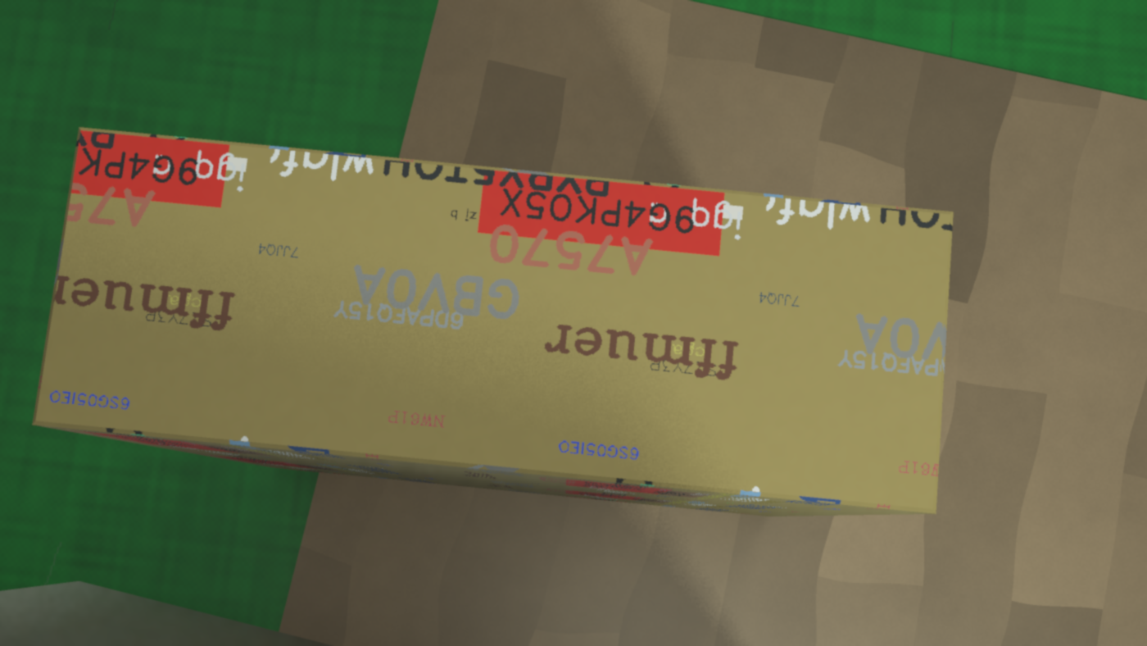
Question: Estimate the distance that separates the point at (x=637, y=504) and the box at (x=500, y=327). (in inches) No need to be exact.
Answer: 9 in

Question: How far away does the box at (x=500, y=327) sit from the point where this was shot (inches)? No need to be exact.
Answer: 10 in

Question: Looking at this photo, what's the depth of the point at (x=162, y=147) (inches)? No need to be exact.
Answer: 10 in

Question: Is the point at (x=693, y=390) more in the foreground than the point at (x=637, y=504)? Write 1 for yes and 0 for no.
Answer: 1

Question: please estimate depth for the point at (x=320, y=93)
(in inches) No need to be exact.
Answer: 19 in

Question: Measure how far the point at (x=320, y=93) and the point at (x=162, y=147) are from each other. (in inches) No need to be exact.
Answer: 9 in

Question: Give me the range from the camera to the point at (x=326, y=262). (in inches) No need to be exact.
Answer: 10 in

